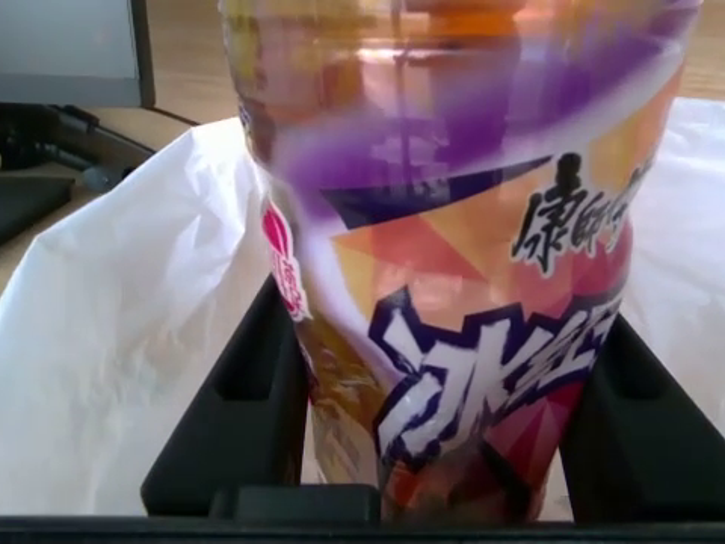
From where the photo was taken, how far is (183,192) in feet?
0.421

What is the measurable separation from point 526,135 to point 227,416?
0.058 metres

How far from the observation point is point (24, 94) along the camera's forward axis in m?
0.275

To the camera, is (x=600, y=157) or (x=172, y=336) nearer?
(x=600, y=157)

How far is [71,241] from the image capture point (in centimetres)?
11.3

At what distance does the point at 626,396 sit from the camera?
0.079 metres

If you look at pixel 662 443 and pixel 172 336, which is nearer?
pixel 662 443

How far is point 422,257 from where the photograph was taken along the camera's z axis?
62 mm

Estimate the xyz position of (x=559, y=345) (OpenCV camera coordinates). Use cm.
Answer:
(2.9, 1.1, 7.1)

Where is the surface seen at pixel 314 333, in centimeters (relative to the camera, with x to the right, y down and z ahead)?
(-0.7, 1.0, 7.7)

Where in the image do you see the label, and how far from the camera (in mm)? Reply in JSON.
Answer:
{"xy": [496, 302], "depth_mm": 63}

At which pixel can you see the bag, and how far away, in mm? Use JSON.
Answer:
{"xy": [103, 334], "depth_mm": 117}

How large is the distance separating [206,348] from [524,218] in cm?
11.1

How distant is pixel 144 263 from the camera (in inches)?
4.91

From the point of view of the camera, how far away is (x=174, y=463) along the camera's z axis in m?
0.070

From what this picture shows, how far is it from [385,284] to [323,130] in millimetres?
21

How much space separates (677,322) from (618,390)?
0.068 metres

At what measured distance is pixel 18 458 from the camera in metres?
0.094

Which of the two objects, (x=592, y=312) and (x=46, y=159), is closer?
(x=592, y=312)
